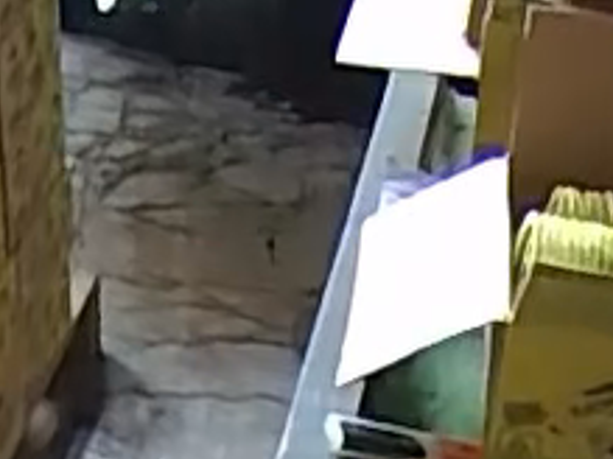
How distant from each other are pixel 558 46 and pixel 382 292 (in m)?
0.273

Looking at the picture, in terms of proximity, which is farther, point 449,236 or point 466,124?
point 466,124

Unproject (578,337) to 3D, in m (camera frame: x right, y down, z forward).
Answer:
(0.161, 0.064, 0.918)

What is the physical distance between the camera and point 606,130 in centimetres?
111.6

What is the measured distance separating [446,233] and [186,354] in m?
1.095

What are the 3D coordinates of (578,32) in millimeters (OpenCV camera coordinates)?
(184, -134, 1053)

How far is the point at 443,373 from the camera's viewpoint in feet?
3.387

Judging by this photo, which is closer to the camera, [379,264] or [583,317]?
[583,317]

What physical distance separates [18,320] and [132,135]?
101.2 cm

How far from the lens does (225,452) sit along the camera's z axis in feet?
6.946

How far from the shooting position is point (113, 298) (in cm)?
237.6

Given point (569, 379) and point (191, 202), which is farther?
point (191, 202)

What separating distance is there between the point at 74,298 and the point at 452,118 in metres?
0.860

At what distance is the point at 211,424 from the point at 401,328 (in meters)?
0.909

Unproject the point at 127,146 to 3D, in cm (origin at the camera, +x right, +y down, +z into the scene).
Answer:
(-31.4, -14.5, 277.0)

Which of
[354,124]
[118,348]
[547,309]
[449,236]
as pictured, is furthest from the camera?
[354,124]

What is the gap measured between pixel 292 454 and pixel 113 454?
3.629 feet

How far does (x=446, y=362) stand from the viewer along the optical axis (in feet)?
3.358

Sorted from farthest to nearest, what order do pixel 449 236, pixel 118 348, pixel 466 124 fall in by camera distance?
pixel 118 348, pixel 466 124, pixel 449 236

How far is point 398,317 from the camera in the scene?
4.140 ft

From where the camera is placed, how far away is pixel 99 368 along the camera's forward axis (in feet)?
7.161

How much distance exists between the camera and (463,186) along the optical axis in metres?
1.164

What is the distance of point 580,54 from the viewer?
1073 mm
